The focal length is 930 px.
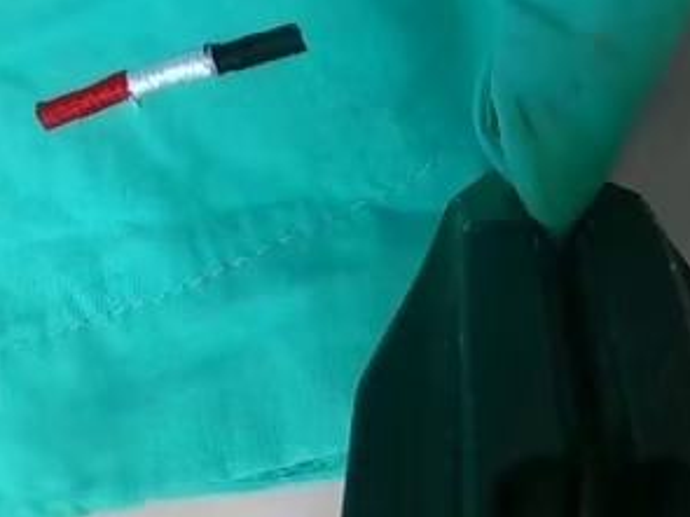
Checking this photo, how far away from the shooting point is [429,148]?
10.7cm

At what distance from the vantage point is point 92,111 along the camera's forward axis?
5.10 inches

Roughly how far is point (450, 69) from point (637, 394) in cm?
5.3

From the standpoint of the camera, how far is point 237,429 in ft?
0.414

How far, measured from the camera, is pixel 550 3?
0.270 ft

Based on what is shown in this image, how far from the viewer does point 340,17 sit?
4.33 inches

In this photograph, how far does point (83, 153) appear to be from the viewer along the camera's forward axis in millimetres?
131

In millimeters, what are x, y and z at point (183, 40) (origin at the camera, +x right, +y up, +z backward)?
(-21, 29, -121)

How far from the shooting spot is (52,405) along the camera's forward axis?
0.141 m

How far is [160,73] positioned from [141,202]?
1.8 centimetres

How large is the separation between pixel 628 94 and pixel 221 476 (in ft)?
0.257

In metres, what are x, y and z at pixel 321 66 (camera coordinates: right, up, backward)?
(-0.003, 0.024, -0.112)

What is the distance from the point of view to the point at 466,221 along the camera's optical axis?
2.92 inches

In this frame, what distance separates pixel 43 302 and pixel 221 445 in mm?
34

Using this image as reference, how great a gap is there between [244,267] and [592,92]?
5.8cm

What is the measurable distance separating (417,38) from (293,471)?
0.059m

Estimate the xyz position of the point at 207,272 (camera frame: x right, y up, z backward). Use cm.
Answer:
(-1.8, -0.2, -12.4)

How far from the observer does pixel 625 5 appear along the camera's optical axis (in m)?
0.080
